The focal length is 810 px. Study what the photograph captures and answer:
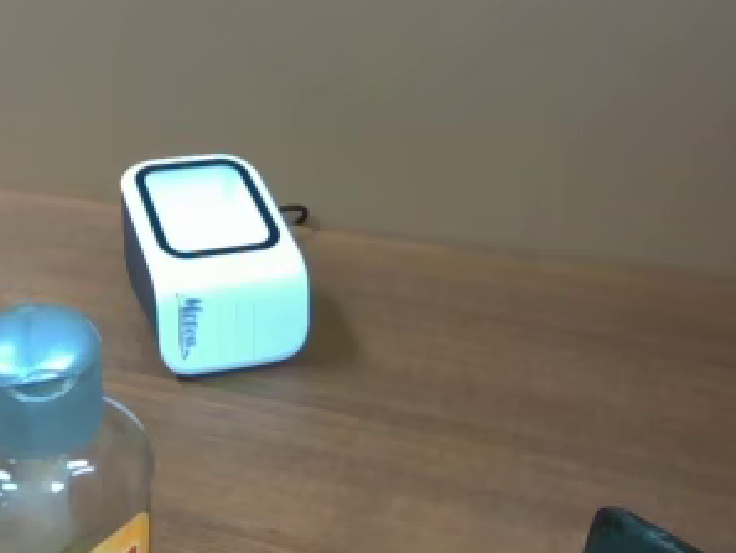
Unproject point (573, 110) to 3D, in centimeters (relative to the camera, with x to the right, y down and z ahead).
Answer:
(13.7, -11.4, 59.0)

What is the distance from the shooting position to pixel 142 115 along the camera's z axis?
615 mm

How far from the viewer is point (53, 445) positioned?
17.0 cm

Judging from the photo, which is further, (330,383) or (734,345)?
(734,345)

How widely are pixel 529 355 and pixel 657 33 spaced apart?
0.229 meters

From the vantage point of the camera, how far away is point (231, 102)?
60.5cm

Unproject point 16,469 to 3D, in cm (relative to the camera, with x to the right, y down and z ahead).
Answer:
(-7.9, 4.4, 17.1)

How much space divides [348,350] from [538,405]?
10.8 centimetres

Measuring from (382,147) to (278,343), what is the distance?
21.2 cm

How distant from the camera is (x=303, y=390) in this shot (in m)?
0.447

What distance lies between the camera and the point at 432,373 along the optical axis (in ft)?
1.574

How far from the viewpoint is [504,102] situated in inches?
23.27

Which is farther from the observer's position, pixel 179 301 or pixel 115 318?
pixel 115 318

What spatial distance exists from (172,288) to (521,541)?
206 millimetres

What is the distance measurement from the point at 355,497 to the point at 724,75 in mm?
380

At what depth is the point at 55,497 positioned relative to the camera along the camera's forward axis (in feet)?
0.574

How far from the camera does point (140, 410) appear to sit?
411 millimetres

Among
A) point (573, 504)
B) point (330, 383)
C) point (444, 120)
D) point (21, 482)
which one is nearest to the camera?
point (21, 482)

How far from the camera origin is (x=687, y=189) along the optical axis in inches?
24.08

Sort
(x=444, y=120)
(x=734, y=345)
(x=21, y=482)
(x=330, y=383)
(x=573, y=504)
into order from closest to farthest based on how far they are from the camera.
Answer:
1. (x=21, y=482)
2. (x=573, y=504)
3. (x=330, y=383)
4. (x=734, y=345)
5. (x=444, y=120)

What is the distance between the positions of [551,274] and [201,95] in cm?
28.8

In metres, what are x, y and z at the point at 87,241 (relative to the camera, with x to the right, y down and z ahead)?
(-0.211, -0.026, 0.581)

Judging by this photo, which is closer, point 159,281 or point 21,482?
point 21,482
